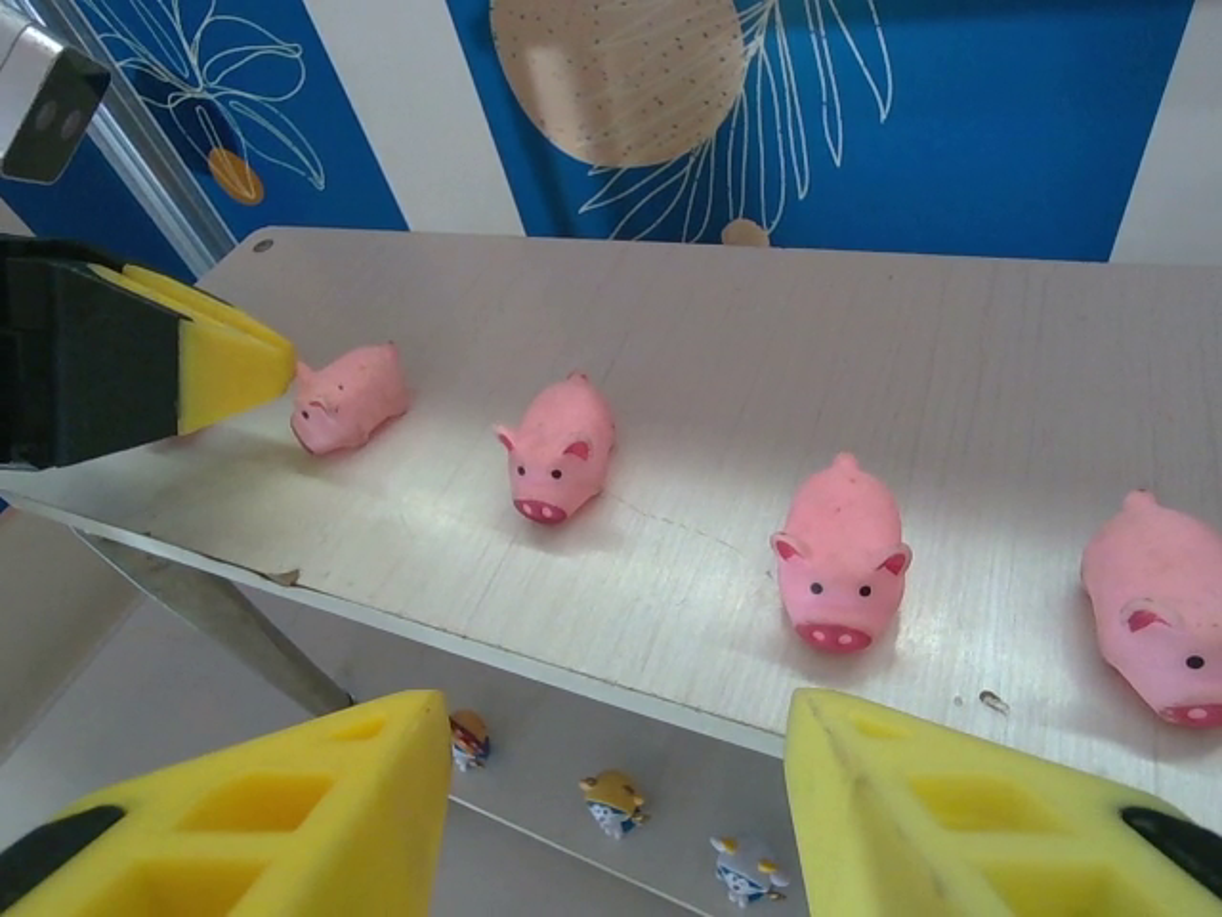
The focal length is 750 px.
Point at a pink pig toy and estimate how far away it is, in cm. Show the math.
Position in the image: (842, 568)
Edge pixels: (815, 473), (867, 645)
Size in the image = sqrt((867 - 815)^2 + (645 - 473)^2) = 180 px
Physical size ≈ 4.6 cm
Distance from the camera = focal length * physical size / size in the image = 750 * 4.6 / 180 = 19.2 cm
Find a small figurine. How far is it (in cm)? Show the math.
Position in the image: (562, 444)
Edge pixels: (512, 490), (609, 410)
Size in the image = sqrt((609 - 512)^2 + (490 - 410)^2) = 126 px
Physical size ≈ 4.0 cm
Distance from the camera = focal length * physical size / size in the image = 750 * 4.0 / 126 = 23.8 cm
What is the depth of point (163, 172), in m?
0.72
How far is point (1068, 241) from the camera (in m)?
0.45
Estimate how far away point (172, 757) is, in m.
0.62
